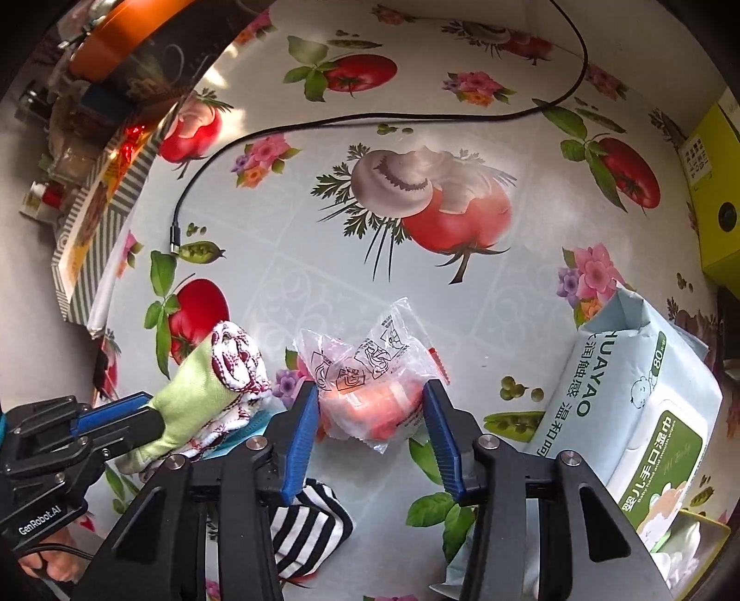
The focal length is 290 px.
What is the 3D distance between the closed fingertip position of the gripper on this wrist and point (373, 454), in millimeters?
40

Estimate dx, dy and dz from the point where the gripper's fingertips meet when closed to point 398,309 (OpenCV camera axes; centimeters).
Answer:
(1.3, -3.9, 0.9)

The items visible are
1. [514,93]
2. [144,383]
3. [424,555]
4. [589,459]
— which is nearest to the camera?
[589,459]

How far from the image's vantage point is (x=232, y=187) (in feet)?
0.621

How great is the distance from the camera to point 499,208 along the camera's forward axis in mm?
147

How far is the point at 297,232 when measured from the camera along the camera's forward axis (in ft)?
0.555

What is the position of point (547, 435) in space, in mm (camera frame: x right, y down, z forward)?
(81, 55, 103)

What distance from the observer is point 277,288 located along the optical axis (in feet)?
0.544

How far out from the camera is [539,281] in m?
0.136

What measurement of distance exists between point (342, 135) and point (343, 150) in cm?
1.6

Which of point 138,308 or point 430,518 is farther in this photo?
point 138,308

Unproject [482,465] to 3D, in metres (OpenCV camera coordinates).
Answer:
(0.033, 0.044, 0.070)

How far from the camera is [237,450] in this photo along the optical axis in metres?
0.072

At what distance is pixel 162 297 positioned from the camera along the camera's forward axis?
0.189m

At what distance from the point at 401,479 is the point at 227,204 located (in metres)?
0.220

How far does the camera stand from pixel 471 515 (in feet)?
0.400

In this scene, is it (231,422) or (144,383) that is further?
(144,383)

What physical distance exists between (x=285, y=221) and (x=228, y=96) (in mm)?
164

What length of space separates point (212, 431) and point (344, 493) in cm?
8.0

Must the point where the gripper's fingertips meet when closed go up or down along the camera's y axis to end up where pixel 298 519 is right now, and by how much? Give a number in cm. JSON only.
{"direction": "down", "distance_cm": 6.6}

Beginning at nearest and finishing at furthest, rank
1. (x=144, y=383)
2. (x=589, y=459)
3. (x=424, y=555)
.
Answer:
1. (x=589, y=459)
2. (x=424, y=555)
3. (x=144, y=383)

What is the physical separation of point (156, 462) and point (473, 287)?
0.668ft

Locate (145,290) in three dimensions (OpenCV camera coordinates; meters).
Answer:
(-0.200, -0.022, 0.196)

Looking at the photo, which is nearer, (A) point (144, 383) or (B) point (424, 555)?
(B) point (424, 555)

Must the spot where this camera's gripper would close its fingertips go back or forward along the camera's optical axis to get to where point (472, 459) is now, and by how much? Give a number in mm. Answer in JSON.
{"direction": "back", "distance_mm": 58}

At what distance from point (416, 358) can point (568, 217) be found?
0.426ft

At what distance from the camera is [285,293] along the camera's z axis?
164 millimetres
